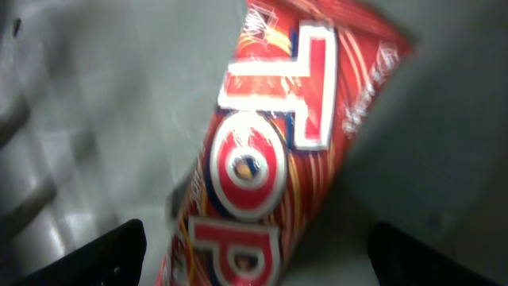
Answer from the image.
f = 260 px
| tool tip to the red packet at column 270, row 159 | 0.036m |
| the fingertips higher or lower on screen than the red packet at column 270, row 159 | lower |
